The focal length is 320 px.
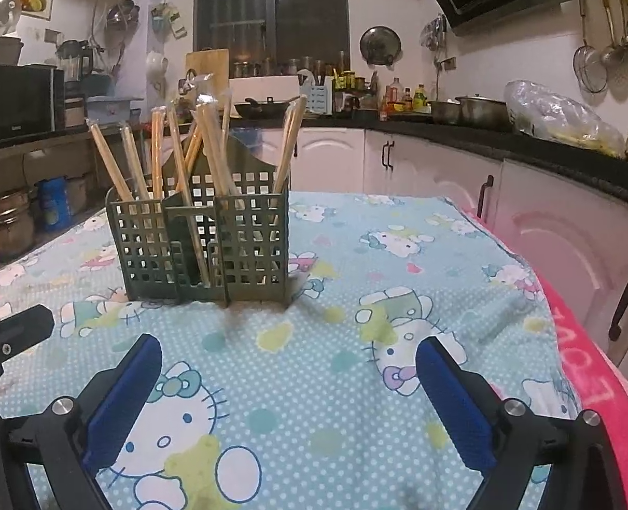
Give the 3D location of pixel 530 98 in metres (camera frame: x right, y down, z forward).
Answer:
(0.393, -0.275, 0.420)

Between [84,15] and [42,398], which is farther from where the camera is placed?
[84,15]

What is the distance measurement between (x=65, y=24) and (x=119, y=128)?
2.542ft

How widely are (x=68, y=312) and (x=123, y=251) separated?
94 millimetres

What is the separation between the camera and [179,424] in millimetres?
166

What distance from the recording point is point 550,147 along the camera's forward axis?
355mm

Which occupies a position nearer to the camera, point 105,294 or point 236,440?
point 236,440

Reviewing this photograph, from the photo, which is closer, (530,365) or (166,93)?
(530,365)

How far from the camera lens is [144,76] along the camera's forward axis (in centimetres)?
159.7

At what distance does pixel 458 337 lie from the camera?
0.803 feet

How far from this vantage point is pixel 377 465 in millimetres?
146

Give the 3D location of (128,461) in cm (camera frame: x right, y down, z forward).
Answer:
(-10.4, 12.1, 13.2)

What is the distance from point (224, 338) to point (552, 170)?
0.51 meters

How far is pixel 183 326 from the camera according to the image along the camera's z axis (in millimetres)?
258

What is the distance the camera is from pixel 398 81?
171.3cm

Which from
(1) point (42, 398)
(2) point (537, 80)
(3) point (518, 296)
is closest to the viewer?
(1) point (42, 398)

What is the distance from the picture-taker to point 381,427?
17.1cm

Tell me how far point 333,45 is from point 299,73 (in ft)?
1.12

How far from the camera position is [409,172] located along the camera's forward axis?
106.4 centimetres

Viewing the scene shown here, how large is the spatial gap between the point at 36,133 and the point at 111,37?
1225 mm

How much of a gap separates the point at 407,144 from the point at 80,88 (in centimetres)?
134.7

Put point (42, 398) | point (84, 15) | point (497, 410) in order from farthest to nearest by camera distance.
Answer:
point (84, 15) → point (42, 398) → point (497, 410)

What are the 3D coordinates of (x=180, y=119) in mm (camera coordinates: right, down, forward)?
(-901, -933, 1901)
